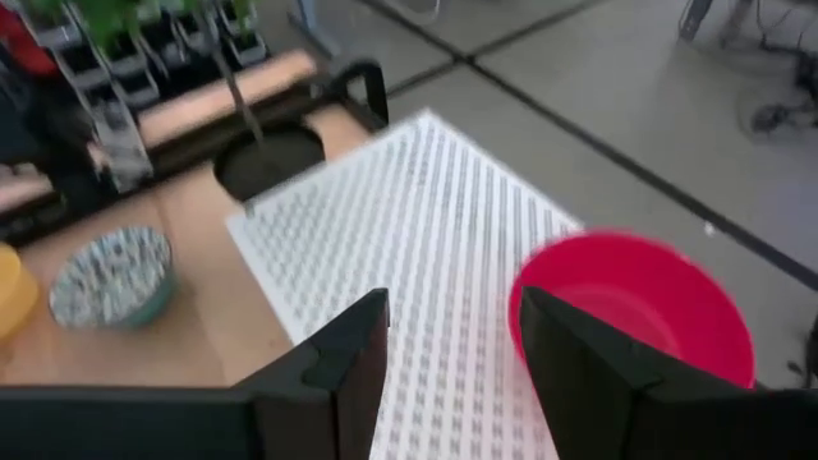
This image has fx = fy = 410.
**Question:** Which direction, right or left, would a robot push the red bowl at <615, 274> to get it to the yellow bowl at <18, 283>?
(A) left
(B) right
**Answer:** (A)

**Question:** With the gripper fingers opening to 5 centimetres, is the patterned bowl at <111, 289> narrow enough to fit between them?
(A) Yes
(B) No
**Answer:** (B)

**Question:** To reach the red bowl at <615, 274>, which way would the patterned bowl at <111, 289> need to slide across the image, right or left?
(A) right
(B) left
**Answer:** (A)

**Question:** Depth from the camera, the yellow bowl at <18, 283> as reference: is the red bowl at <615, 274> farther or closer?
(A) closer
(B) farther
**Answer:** (A)

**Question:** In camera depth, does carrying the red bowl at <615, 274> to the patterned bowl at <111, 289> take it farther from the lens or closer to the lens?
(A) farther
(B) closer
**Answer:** (A)

